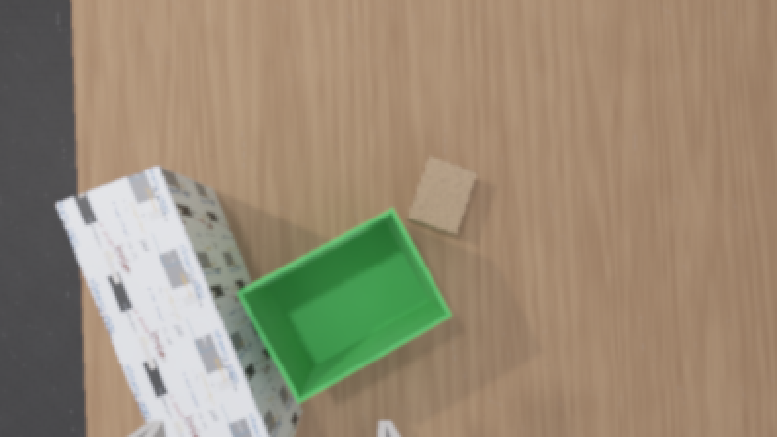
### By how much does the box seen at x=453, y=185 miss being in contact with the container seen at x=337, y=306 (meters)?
Around 0.013 metres

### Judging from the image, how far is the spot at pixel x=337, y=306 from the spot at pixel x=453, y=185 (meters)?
Around 0.133 metres

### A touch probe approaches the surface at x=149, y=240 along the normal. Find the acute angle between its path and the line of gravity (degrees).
Around 0 deg

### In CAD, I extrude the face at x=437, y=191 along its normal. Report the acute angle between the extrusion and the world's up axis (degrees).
Around 0 deg

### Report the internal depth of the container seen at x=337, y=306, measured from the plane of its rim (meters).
Around 0.078 metres

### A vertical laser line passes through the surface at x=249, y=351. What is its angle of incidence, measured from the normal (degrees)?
Around 90 deg

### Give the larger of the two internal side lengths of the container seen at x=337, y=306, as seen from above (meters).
Around 0.107 metres

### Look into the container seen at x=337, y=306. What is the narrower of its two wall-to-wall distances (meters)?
Around 0.075 metres

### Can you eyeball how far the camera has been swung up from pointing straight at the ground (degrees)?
Around 5 deg

